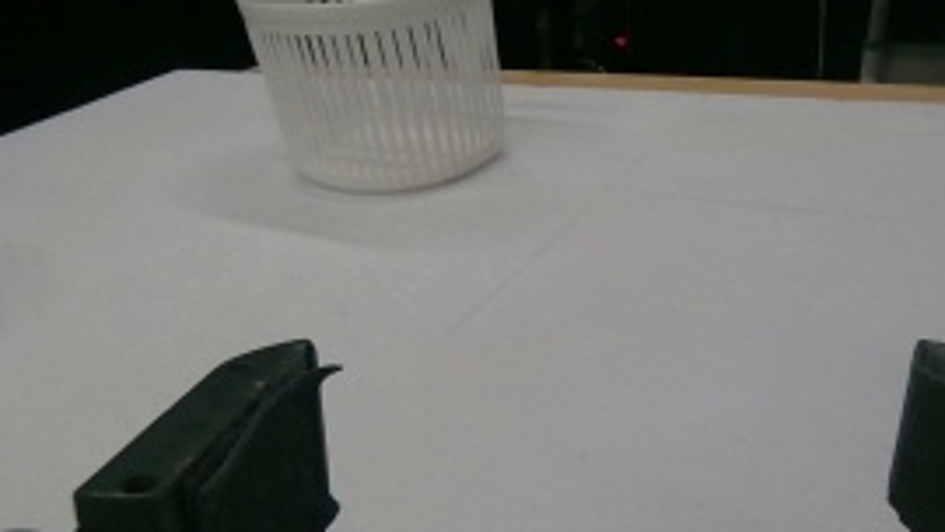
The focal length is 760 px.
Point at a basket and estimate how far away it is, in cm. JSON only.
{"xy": [372, 36], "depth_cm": 34.3}
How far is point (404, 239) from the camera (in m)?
0.349
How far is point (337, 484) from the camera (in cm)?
21.9
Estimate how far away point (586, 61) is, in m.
2.100
